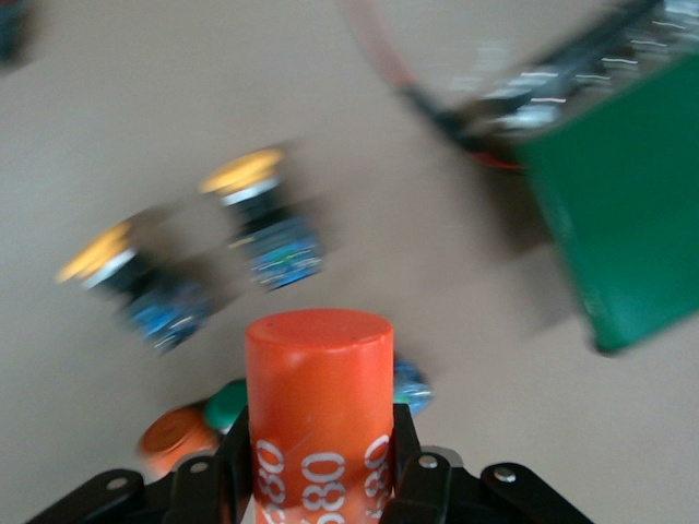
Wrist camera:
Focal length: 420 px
Can you estimate how long the yellow cap seen at (253, 168) is? Use centimetres. Format: JSON
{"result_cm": 5.5}
